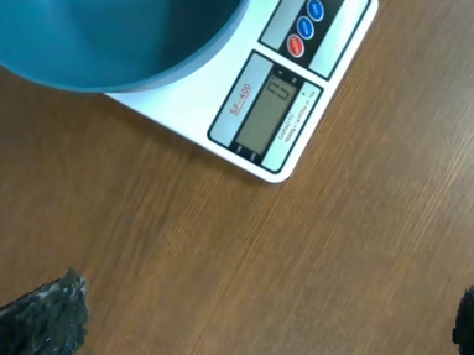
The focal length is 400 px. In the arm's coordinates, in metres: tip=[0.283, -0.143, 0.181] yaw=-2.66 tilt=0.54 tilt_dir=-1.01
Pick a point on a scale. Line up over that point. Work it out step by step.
Scale: pixel (276, 106)
Where the gripper would land: (290, 232)
Offset right in the picture ≈ -0.010 m
Offset up in the picture ≈ 0.087 m
Picture right, in the arm's axes = (cos(yaw), sin(yaw)) = (cos(-2.66), sin(-2.66)) = (-0.886, -0.463)
Picture up, in the arm's axes = (-sin(yaw), cos(yaw)) = (0.463, -0.886)
Move = offset right * picture right + offset up * picture up = -0.010 * (-0.886, -0.463) + 0.087 * (0.463, -0.886) = (0.049, -0.072) m
Target = tip + move = (0.283, -0.143) + (0.049, -0.072) = (0.332, -0.215) m
Distance to move = sqrt(0.049^2 + (-0.072)^2) = 0.087 m
Lined up before moving (within 0.02 m)? 0.087 >= 0.02, so no
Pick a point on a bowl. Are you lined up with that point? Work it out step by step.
Bowl: pixel (67, 14)
Where the gripper would land: (290, 232)
Offset right in the picture ≈ -0.143 m
Offset up in the picture ≈ 0.143 m
Picture right, in the arm's axes = (cos(yaw), sin(yaw)) = (cos(-2.66), sin(-2.66)) = (-0.886, -0.463)
Picture up, in the arm's axes = (-sin(yaw), cos(yaw)) = (0.463, -0.886)
Move = offset right * picture right + offset up * picture up = -0.143 * (-0.886, -0.463) + 0.143 * (0.463, -0.886) = (0.193, -0.060) m
Target = tip + move = (0.283, -0.143) + (0.193, -0.060) = (0.476, -0.203) m
Distance to move = sqrt(0.193^2 + (-0.060)^2) = 0.202 m
Lined up (within 0.02 m)? 0.202 >= 0.02, so no
